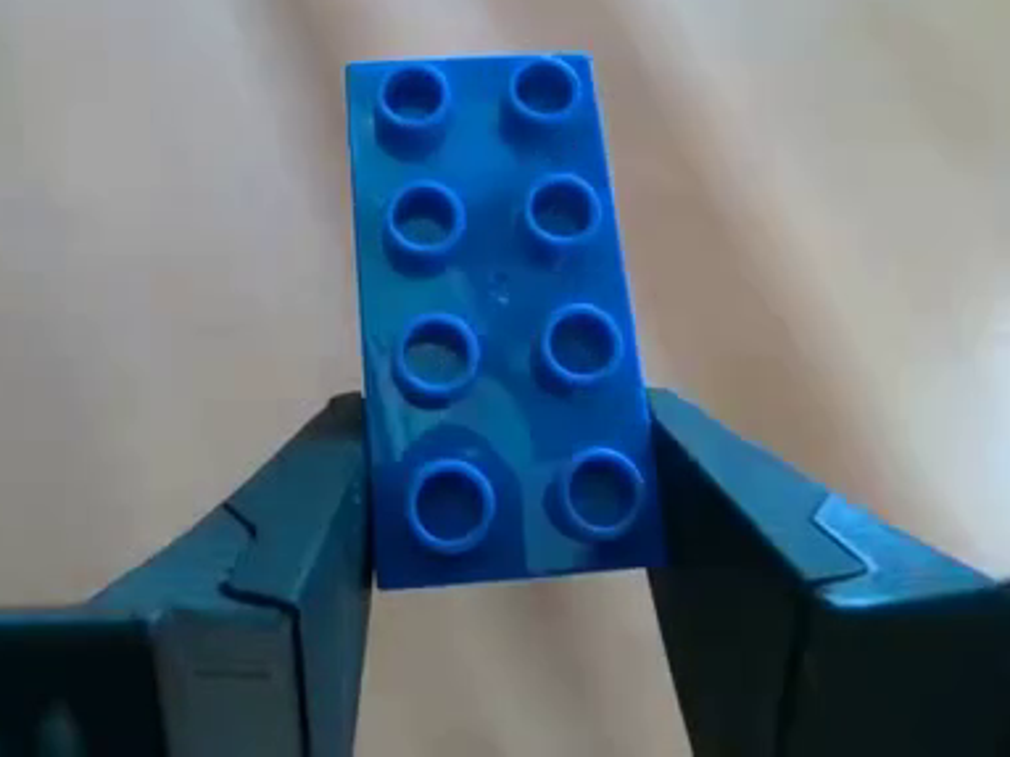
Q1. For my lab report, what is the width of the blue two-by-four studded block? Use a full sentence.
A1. A grasp on the blue two-by-four studded block requires a jaw opening of about 0.029 metres.

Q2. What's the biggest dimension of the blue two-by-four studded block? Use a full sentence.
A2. The object referred to as the blue two-by-four studded block is roughly 0.059 metres long.

